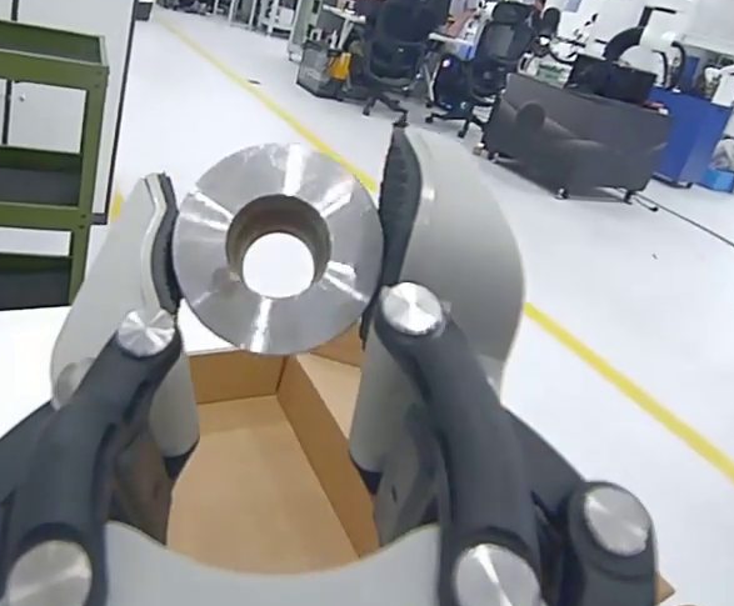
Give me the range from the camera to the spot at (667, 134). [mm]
3558 millimeters
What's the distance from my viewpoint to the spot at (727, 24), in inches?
188.8 inches
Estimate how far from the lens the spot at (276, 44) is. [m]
5.422 meters
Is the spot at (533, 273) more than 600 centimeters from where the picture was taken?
no
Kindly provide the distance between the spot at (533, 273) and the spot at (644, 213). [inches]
60.4 inches
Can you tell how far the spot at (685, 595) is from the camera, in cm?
140.5 centimeters
